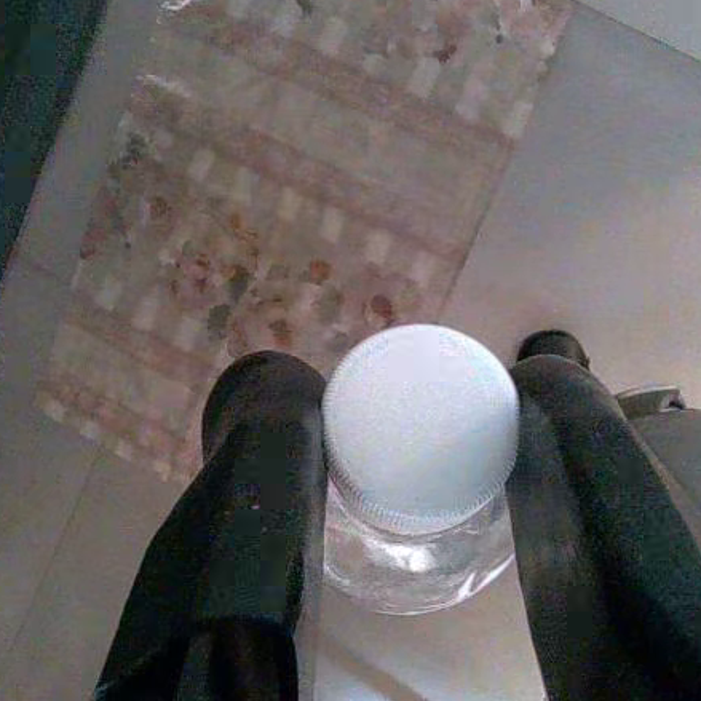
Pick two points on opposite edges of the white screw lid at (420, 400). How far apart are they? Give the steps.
True span ≈ 2.9 cm
Edge pixels: (420, 324), (420, 532)
Span in pixels = 532 − 324 = 208 px
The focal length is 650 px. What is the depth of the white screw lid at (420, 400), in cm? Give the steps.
Distance = focal length × true span ÷ span in pixels = 650 × 2.9 ÷ 208 = 9.1 cm
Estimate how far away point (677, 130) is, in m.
0.604
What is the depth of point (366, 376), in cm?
9.0
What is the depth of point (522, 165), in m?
0.632
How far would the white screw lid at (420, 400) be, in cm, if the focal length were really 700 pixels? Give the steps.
Distance = focal length × true span ÷ span in pixels = 700 × 2.9 ÷ 208 = 9.8 cm
